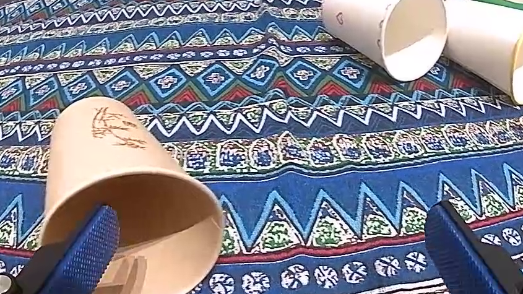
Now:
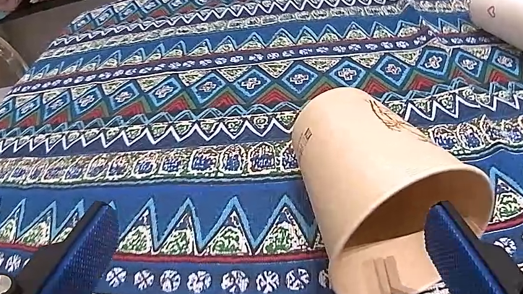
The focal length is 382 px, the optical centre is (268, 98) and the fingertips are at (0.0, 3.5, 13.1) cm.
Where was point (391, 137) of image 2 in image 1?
[91, 142]
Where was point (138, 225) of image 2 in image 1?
out of view
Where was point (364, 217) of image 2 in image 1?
[49, 217]
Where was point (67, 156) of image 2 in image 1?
out of view
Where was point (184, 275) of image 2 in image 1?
out of view
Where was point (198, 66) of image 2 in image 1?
[44, 70]
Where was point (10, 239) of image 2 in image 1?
out of view
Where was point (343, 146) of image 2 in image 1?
[63, 149]
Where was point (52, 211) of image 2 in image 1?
out of view
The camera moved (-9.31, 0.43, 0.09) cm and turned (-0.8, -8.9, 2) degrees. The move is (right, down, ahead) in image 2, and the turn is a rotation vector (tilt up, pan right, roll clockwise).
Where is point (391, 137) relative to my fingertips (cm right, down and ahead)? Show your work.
Same point in image 1: (91, 142)
Lens distortion: too large to triangulate
Depth ≈ 13.8 cm
Right of the camera ≈ 4.6 cm
Down from the camera ≈ 1.5 cm
From the fingertips = (right, down, depth) - fingertips = (4.6, 1.5, 13.8) - (0.0, 3.5, 13.1) = (4.6, -2.0, 0.7) cm
If I closed now, would that point be between the fingertips? maybe
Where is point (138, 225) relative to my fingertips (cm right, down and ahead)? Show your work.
Same point in image 1: out of view, so can't triangulate
Depth ≈ 18.9 cm
Right of the camera ≈ -7.0 cm
Down from the camera ≈ 6.8 cm
From the fingertips = (right, down, depth) - fingertips = (-7.0, 6.8, 18.9) - (0.0, 3.5, 13.1) = (-7.0, 3.3, 5.8) cm
If I closed now, would that point be between the fingertips? no
